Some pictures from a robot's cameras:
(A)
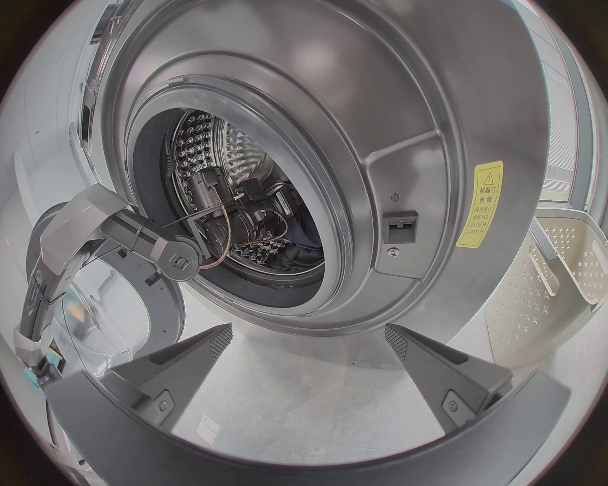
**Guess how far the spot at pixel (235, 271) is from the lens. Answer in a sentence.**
The spot at pixel (235, 271) has a depth from the camera of 0.324 m.

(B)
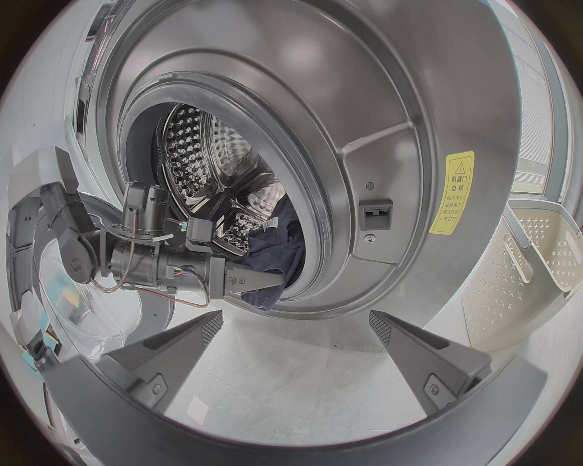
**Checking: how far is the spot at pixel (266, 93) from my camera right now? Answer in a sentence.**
The camera is separated from the spot at pixel (266, 93) by 0.069 m.

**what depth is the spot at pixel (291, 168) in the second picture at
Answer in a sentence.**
The spot at pixel (291, 168) in the second picture is at a depth of 0.093 m.

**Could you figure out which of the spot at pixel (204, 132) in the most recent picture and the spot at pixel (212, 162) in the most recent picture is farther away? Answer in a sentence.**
Between the spot at pixel (204, 132) in the most recent picture and the spot at pixel (212, 162) in the most recent picture, the object deeper in the scene is the spot at pixel (212, 162) in the most recent picture.

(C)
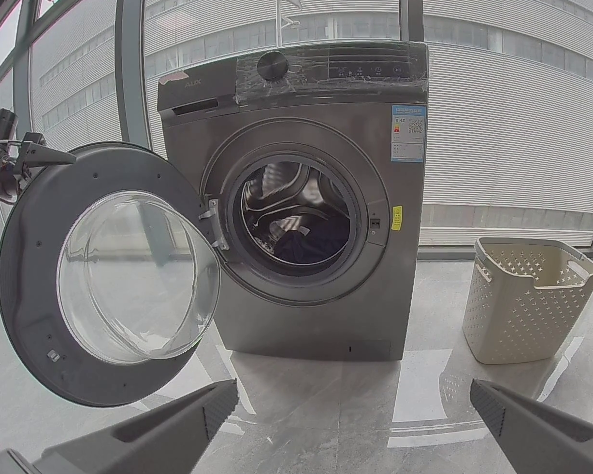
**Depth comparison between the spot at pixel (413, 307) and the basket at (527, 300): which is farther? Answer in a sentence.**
When the spot at pixel (413, 307) and the basket at (527, 300) are compared by camera distance, the farther is the spot at pixel (413, 307).

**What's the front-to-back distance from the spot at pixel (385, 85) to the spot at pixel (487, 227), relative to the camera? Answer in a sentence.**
The camera's distance to the spot at pixel (487, 227) is greater than its distance to the spot at pixel (385, 85) by 0.744 m.

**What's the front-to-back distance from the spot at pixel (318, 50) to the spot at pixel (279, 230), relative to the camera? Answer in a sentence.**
The camera's distance to the spot at pixel (279, 230) is greater than its distance to the spot at pixel (318, 50) by 0.222 m.

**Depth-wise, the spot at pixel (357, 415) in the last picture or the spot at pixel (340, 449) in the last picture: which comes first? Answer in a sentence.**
Between the spot at pixel (357, 415) in the last picture and the spot at pixel (340, 449) in the last picture, the one more in the foreground is the spot at pixel (340, 449) in the last picture.

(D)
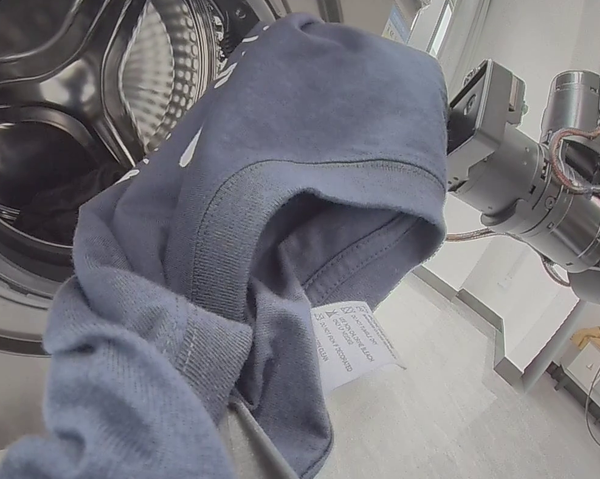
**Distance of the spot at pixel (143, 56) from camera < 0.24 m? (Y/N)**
N

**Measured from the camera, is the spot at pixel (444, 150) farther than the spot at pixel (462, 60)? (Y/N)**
N

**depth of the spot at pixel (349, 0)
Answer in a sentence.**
As far as I can tell, the spot at pixel (349, 0) is 0.276 m from the camera.

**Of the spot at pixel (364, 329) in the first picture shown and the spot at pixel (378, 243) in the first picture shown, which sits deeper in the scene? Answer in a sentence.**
Comparing the spot at pixel (378, 243) in the first picture shown and the spot at pixel (364, 329) in the first picture shown, the more distant object is the spot at pixel (364, 329) in the first picture shown.

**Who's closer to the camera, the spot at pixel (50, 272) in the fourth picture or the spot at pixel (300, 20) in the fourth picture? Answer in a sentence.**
Looking at the spot at pixel (50, 272) in the fourth picture and the spot at pixel (300, 20) in the fourth picture, what sits nearer the lens is the spot at pixel (300, 20) in the fourth picture.

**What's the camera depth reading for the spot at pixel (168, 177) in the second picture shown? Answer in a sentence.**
The spot at pixel (168, 177) in the second picture shown is at a depth of 0.246 m.

